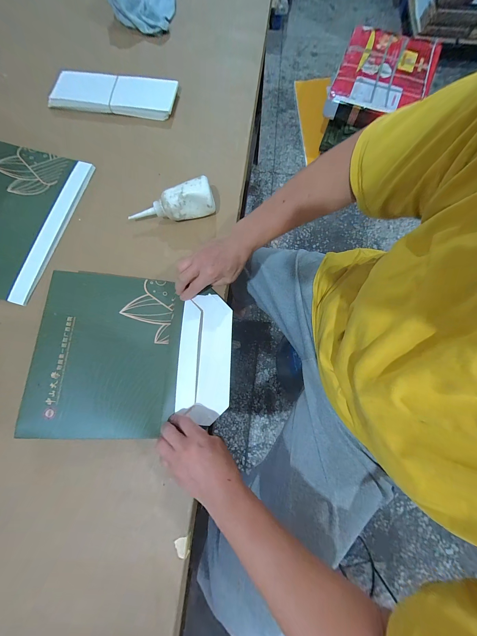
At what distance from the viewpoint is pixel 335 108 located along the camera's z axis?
1103mm

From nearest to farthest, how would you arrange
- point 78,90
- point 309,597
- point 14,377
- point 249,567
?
point 309,597, point 249,567, point 14,377, point 78,90

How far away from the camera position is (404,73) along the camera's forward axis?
110.1 centimetres

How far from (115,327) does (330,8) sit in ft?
8.313

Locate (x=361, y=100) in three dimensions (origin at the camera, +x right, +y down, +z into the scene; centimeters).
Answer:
(55.6, -98.2, 106.8)

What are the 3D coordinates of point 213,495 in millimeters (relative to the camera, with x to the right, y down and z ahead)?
(-32, 223, 297)

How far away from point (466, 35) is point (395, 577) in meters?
2.530

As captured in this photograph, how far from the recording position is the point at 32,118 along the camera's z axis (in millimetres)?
533

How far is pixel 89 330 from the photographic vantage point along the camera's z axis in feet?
1.289

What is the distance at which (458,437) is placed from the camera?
168mm

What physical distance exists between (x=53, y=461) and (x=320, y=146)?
1578 mm

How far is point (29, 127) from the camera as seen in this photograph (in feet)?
1.780

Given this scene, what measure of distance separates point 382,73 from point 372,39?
21.3 cm

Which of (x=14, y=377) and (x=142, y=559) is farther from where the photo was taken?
(x=14, y=377)

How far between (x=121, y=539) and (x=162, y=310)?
355mm

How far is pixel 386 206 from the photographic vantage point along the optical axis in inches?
11.11

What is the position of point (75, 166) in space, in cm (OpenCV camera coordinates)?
(-34.3, -31.9, 49.8)

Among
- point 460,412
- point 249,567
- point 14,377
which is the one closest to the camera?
point 460,412

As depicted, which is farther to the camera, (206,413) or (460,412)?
(206,413)

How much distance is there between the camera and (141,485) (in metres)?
0.369

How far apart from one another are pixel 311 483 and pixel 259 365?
0.719m

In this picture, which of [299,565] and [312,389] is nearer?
[299,565]

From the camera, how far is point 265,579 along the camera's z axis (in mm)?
250
